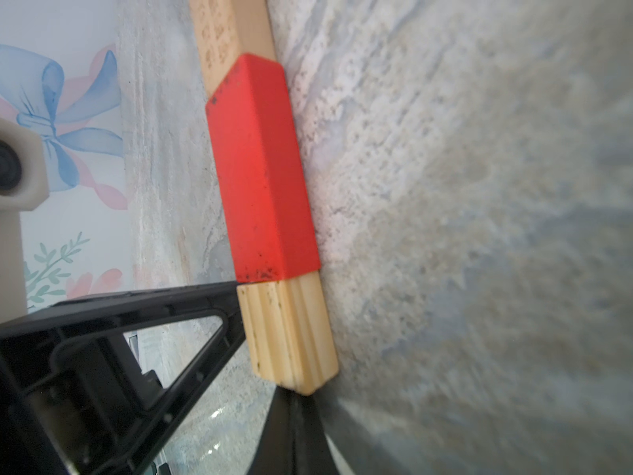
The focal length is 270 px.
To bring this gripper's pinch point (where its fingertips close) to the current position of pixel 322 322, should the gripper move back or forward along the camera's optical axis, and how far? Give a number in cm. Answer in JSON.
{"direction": "back", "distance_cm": 1.8}

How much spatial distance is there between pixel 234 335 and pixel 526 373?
0.084 metres

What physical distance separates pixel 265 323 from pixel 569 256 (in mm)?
69

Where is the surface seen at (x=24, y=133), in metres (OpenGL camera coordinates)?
(-0.116, 0.038, -0.096)

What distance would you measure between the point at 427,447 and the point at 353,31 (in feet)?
0.306

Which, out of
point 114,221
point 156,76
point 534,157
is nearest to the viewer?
point 534,157

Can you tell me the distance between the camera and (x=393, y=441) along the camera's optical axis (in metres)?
0.071

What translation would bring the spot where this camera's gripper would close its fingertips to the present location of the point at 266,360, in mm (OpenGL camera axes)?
(-9, 15, 12)

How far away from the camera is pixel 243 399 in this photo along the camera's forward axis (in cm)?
13.4

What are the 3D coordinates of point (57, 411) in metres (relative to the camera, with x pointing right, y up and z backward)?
(-0.078, -0.049, -0.074)

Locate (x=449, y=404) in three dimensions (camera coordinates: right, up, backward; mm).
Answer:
(28, -34, -60)

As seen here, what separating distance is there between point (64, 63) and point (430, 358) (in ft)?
1.378

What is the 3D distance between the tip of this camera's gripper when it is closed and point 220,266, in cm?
6.8

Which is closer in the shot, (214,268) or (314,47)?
(314,47)

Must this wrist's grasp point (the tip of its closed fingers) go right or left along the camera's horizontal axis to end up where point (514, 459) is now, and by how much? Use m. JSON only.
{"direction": "right", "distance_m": 0.044}

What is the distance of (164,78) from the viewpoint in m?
0.157

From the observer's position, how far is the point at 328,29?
6.9 cm

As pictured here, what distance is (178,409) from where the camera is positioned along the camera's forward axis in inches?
3.49

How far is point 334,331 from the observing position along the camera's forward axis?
81mm

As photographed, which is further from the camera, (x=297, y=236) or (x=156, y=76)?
(x=156, y=76)

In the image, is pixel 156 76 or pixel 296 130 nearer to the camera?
pixel 296 130

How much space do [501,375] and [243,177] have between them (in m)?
0.075

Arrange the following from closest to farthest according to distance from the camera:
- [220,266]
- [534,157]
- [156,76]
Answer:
[534,157]
[220,266]
[156,76]

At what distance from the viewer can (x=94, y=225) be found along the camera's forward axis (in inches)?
13.59

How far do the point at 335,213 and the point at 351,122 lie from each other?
0.022 meters

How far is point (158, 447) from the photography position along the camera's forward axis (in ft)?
0.278

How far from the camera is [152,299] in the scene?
8.7 cm
